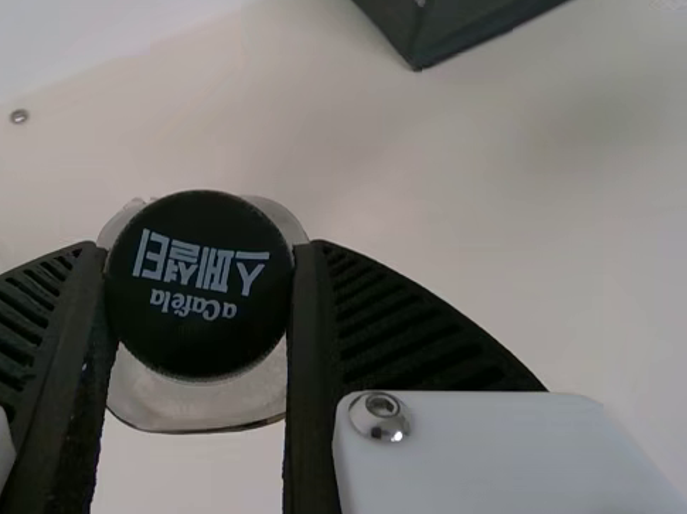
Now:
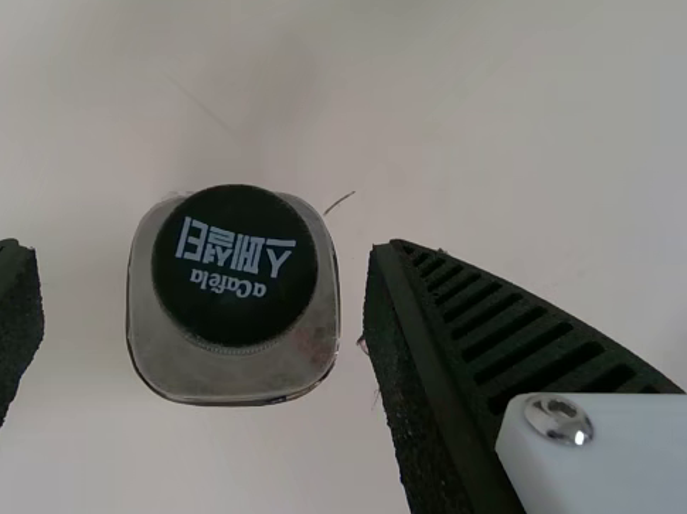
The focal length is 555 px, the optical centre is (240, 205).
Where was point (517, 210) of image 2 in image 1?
[576, 378]
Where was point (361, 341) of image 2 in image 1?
hidden
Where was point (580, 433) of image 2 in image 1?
on the gripper
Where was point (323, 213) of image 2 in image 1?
hidden
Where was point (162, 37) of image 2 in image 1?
[329, 163]
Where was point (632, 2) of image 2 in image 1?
out of view
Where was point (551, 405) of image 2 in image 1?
on the gripper
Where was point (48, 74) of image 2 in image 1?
[241, 165]
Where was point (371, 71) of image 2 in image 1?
[482, 233]
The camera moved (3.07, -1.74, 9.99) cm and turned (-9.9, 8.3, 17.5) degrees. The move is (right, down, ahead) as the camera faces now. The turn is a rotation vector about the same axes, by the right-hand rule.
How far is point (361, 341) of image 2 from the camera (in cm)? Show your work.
In image 1: hidden, so can't triangulate
Depth ≈ 28.3 cm
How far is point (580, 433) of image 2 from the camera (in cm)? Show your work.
In image 1: it moves with the camera, so can't triangulate
Depth ≈ 6.3 cm
